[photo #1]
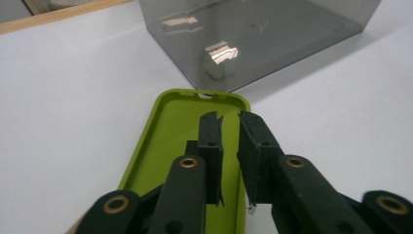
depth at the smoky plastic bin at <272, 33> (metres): 0.17
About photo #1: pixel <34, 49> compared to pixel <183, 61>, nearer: pixel <183, 61>
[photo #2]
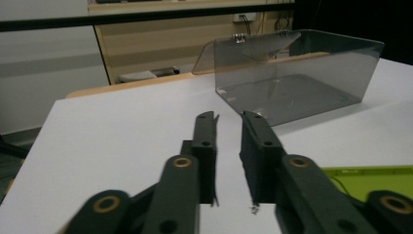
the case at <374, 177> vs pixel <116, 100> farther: pixel <116, 100>
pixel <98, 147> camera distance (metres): 0.28
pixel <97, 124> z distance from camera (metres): 0.33
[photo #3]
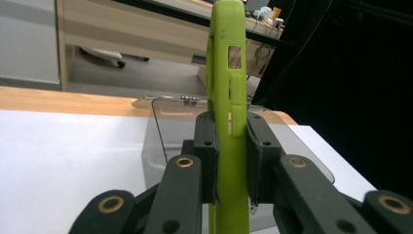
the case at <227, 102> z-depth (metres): 0.10
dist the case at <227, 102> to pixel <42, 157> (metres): 0.30
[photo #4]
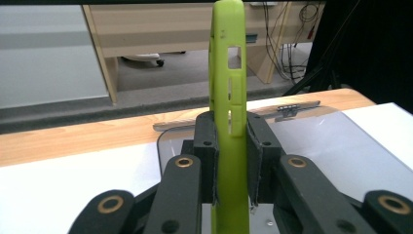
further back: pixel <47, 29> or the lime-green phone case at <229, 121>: pixel <47, 29>
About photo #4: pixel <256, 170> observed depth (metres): 0.08
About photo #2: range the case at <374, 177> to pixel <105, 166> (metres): 0.30
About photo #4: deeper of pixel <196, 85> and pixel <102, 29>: pixel <196, 85>
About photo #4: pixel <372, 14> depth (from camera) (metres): 1.09
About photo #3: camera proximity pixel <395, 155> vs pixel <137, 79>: pixel <395, 155>
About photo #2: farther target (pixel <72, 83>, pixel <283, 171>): pixel <72, 83>
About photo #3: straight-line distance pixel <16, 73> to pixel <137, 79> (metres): 0.79
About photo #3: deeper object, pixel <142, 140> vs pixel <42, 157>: pixel <142, 140>
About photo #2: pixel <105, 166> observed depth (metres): 0.25
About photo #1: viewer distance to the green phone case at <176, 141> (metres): 0.16
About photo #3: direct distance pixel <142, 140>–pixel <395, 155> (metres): 1.25
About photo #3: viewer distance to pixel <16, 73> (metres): 1.20
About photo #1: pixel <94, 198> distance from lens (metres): 0.14
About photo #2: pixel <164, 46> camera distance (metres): 1.44
